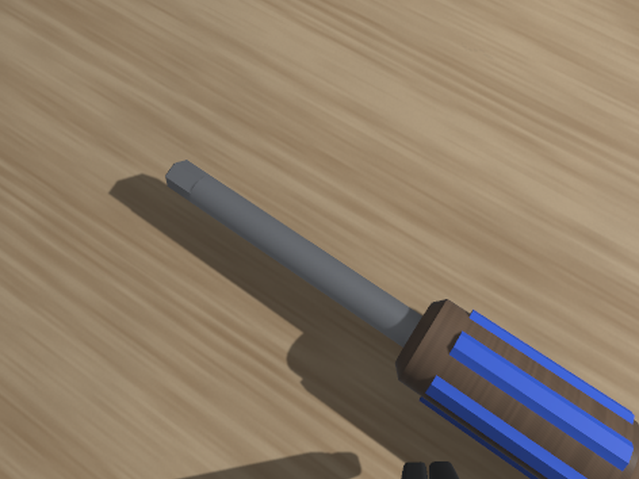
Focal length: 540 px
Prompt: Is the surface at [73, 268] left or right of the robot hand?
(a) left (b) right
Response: (a)

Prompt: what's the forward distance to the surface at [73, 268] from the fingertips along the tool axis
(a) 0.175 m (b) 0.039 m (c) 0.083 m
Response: (b)

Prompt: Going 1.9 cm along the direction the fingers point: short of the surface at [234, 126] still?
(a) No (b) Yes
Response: (b)

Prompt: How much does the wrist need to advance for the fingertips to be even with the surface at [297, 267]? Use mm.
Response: 14 mm.

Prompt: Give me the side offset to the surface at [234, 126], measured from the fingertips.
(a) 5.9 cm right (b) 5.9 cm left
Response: (b)

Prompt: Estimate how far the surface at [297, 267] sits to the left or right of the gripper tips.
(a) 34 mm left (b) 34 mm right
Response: (a)

